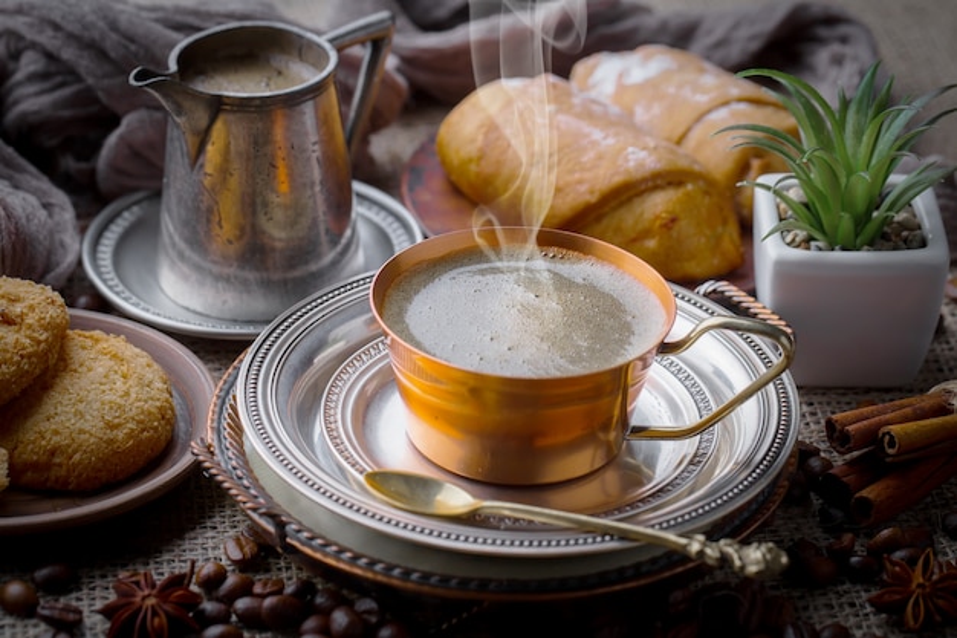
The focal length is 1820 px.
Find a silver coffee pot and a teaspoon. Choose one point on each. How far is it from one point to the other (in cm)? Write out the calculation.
Silver coffee pot: at (259, 162), depth ≈ 67.6 cm
Teaspoon: at (468, 504), depth ≈ 55.1 cm
Difference across the image ≈ 13.8 cm
Depth difference = 67.6 − 55.1 = 12.5 cm
Total distance = √(difference across the image² + depth difference²) = √(13.8² + 12.5²) = 18.6 cm
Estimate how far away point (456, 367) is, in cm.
54.8
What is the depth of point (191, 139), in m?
0.670
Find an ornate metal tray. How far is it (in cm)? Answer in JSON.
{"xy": [476, 553], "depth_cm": 53.4}
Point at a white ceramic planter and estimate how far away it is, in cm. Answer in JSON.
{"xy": [853, 300], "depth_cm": 66.0}
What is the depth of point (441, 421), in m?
0.573
